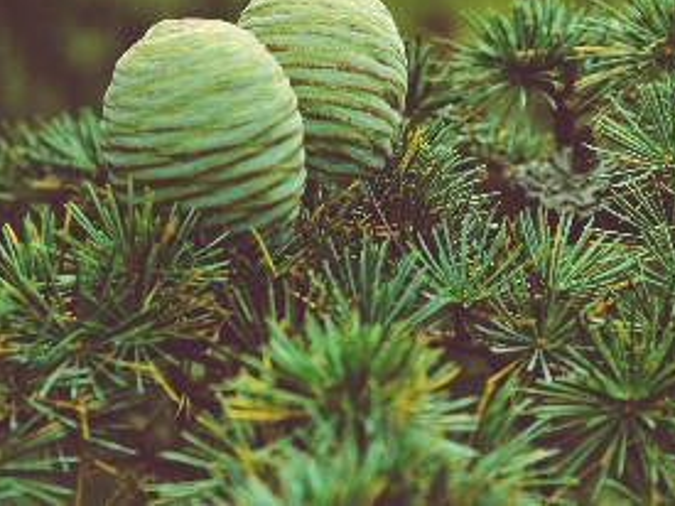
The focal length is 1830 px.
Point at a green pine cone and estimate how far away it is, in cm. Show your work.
Pixel: (207, 126)
Edge pixels: (133, 45), (293, 217)
Size in the image = sqrt((293 - 133)**2 + (217 - 45)**2) = 235 px
Actual size ~ 6.8 cm
Depth = focal length * actual size / size in the image = 1830 * 6.8 / 235 = 53.0 cm
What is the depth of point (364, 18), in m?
0.574
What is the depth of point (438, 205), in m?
0.569
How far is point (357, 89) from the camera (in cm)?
56.8
